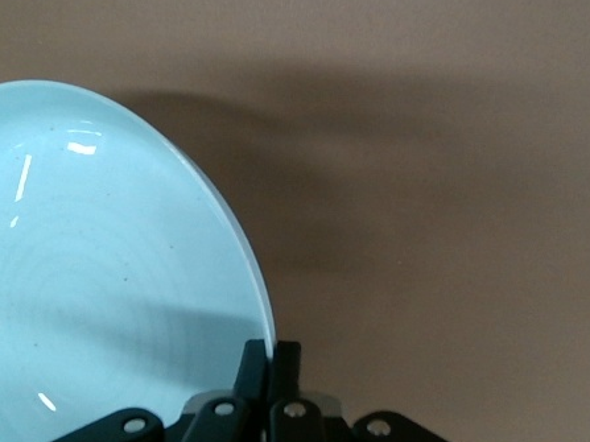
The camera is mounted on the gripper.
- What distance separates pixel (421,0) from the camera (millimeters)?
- 242 millimeters, roughly.
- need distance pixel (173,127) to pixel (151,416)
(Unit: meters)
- About 0.181 meters.
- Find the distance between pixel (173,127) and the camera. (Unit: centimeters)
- 27.0 centimeters or so.
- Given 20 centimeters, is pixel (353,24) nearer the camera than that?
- Nope.
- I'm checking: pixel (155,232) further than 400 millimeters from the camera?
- Nope.
